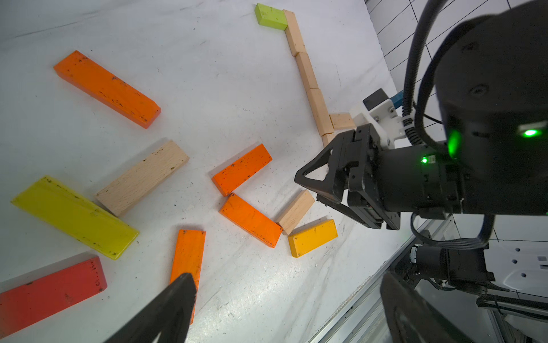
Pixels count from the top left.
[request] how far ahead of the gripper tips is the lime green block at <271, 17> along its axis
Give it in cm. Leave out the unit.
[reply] 38.4
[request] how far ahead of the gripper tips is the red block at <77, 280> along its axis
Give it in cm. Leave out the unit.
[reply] 4.7
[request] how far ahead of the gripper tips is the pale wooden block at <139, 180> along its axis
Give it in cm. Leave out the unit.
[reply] 11.7
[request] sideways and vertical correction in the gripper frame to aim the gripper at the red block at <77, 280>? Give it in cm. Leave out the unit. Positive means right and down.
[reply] (-17.8, 6.6)
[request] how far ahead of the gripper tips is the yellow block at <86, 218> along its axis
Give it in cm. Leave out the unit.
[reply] 7.8
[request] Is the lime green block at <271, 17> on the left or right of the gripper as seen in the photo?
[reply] left
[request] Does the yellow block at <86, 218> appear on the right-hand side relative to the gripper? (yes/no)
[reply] No.
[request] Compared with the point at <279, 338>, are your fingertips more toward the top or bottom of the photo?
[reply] Top.
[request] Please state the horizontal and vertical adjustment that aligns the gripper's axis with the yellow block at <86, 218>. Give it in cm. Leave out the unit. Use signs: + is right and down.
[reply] (-18.1, 2.8)
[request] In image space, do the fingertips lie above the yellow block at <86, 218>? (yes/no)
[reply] No.
